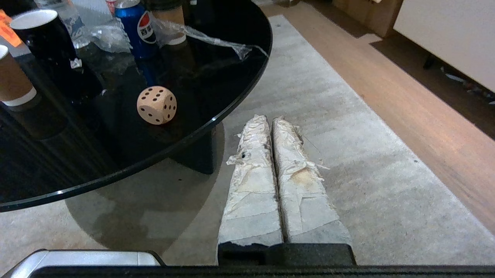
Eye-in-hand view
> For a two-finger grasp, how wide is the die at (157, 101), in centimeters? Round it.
about 6 cm
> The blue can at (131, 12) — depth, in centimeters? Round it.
about 50 cm
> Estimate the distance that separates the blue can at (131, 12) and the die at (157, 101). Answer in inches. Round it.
about 9 in
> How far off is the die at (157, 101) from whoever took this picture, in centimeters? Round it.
about 40 cm
